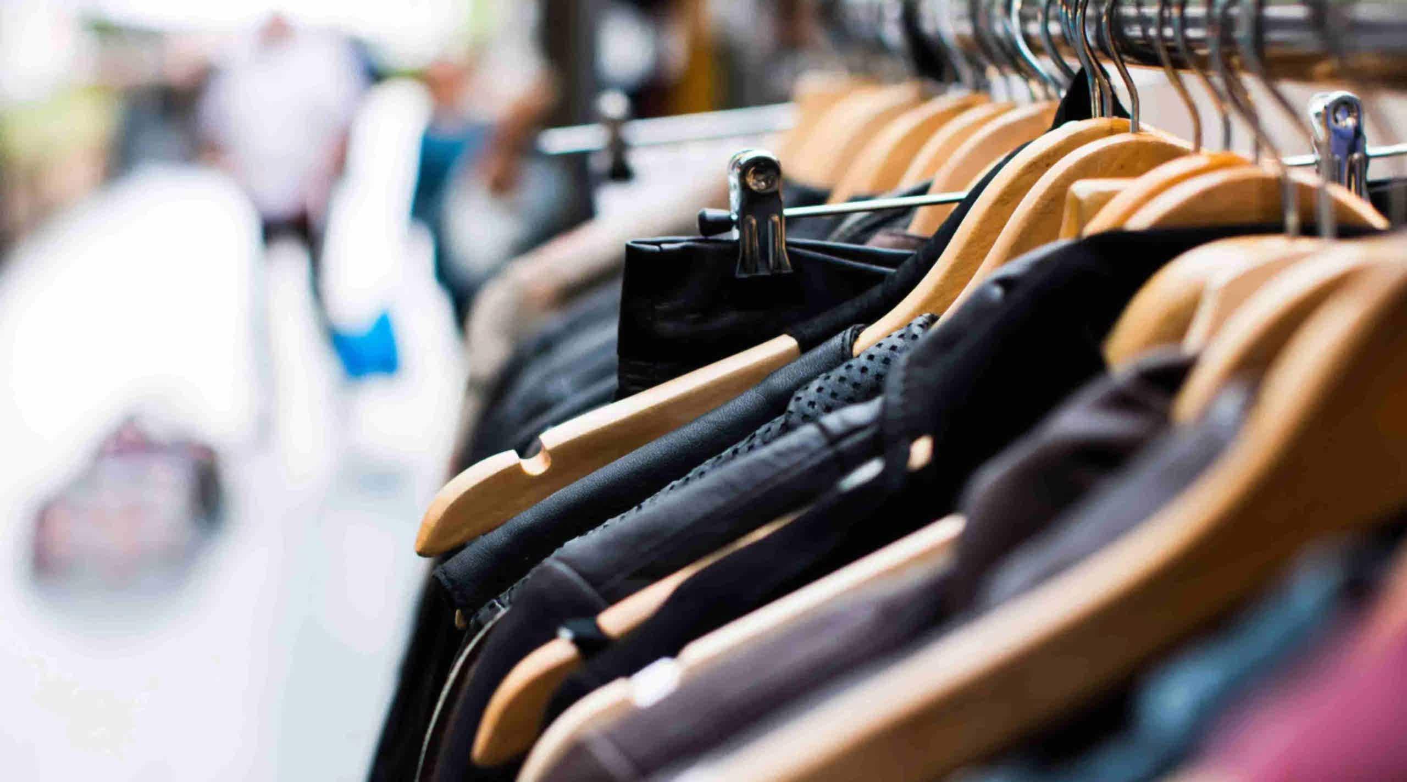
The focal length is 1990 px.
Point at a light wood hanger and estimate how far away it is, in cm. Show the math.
Location: (725, 377)
Endpoints: (415, 546), (1124, 124)
Apparent span = sqrt((1124 - 415)^2 + (546 - 124)^2) = 825 px
Physical span ≈ 23.0 cm
Depth = focal length * physical span / apparent span = 1990 * 23.0 / 825 = 55.5 cm
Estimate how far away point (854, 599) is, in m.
0.44
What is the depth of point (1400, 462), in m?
0.40
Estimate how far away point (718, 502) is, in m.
0.48
